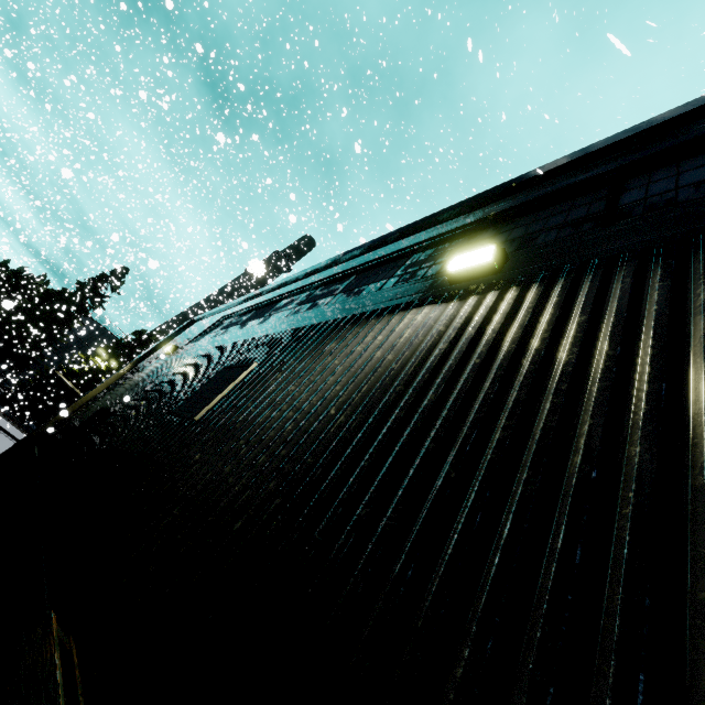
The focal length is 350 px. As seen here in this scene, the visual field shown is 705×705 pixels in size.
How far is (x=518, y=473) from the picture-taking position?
4.56 ft

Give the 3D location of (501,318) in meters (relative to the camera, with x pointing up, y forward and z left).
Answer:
(0.23, 2.37, -1.00)

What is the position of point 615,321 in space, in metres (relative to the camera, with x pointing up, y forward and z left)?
(0.16, 1.79, -1.34)

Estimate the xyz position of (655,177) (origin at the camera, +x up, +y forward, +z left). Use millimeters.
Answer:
(1597, 3225, -2776)

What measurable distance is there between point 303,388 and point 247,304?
7493 mm

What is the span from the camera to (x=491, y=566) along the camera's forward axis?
3.83 ft

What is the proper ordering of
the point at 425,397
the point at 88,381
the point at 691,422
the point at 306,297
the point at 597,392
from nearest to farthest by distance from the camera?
the point at 691,422
the point at 597,392
the point at 425,397
the point at 306,297
the point at 88,381

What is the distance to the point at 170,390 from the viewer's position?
6.07 m

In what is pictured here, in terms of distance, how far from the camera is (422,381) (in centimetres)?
226

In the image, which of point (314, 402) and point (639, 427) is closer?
point (639, 427)

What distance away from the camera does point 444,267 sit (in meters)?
4.28

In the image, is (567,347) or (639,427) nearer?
(639,427)

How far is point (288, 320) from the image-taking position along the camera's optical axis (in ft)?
18.7

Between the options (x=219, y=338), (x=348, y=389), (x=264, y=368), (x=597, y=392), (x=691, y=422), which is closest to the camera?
(x=691, y=422)

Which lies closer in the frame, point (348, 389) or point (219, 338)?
point (348, 389)

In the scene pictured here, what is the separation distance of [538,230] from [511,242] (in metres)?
0.27

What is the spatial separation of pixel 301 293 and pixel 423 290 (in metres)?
4.66

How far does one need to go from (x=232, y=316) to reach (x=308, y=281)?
3777 mm

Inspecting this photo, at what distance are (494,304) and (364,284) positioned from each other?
322cm

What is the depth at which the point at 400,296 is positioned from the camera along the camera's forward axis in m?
3.79

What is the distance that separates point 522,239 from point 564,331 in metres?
2.15

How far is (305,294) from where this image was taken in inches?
294

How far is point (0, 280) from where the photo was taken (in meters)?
35.9
